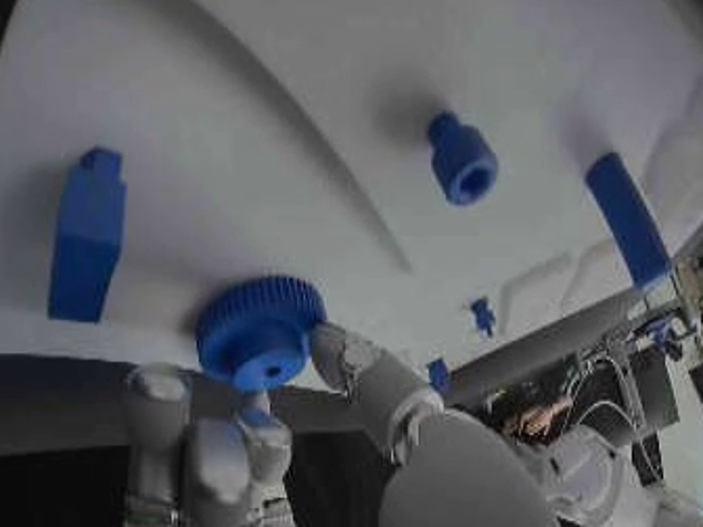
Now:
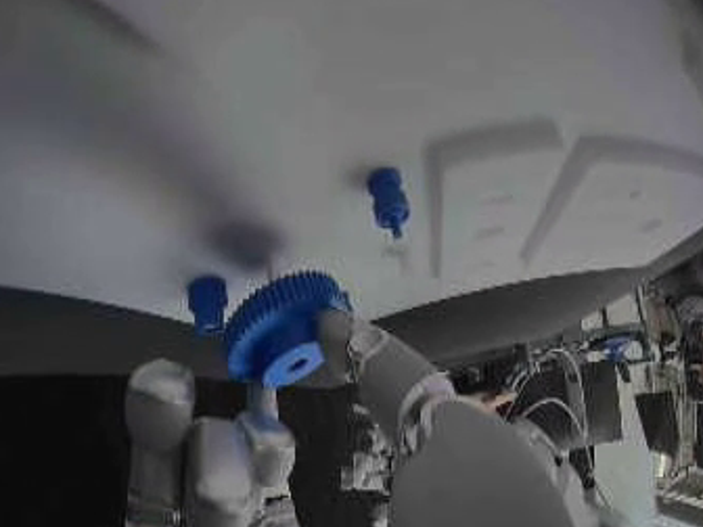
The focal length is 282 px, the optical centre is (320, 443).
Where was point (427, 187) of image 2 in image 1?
[501, 298]
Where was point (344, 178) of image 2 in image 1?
[459, 306]
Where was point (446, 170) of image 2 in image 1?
[513, 293]
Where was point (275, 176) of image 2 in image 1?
[426, 312]
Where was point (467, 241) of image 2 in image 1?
[522, 315]
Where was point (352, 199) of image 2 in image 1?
[460, 313]
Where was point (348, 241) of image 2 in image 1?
[451, 332]
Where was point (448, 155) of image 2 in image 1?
[514, 286]
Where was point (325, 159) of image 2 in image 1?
[452, 301]
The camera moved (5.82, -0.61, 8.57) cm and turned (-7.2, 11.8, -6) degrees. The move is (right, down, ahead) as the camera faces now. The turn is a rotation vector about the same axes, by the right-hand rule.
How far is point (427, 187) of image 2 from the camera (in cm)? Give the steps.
Match in image 1: (501, 298)
Lens distortion: too large to triangulate
Depth: about 9.7 cm
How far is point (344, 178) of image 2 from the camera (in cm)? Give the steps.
Match in image 1: (459, 306)
Lens distortion: too large to triangulate
Depth: about 9.1 cm
